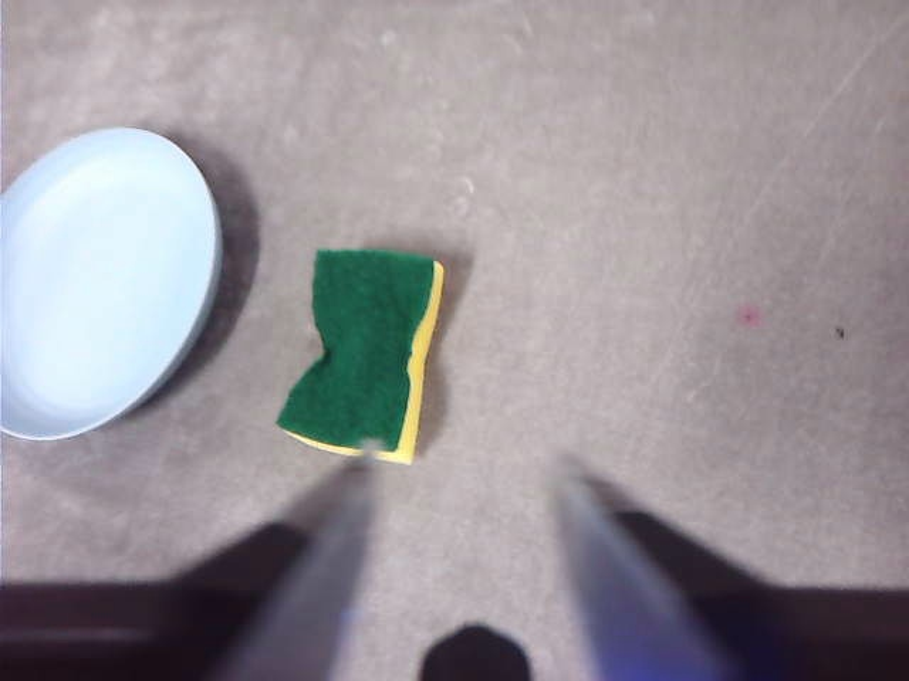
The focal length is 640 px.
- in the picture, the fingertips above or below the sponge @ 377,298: Below.
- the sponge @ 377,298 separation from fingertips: 205 millimetres.
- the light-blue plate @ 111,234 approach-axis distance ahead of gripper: 309 millimetres.
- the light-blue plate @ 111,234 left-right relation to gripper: Left.
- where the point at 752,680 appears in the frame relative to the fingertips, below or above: Below.
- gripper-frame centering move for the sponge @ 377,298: Left by 45 millimetres, down by 24 millimetres.
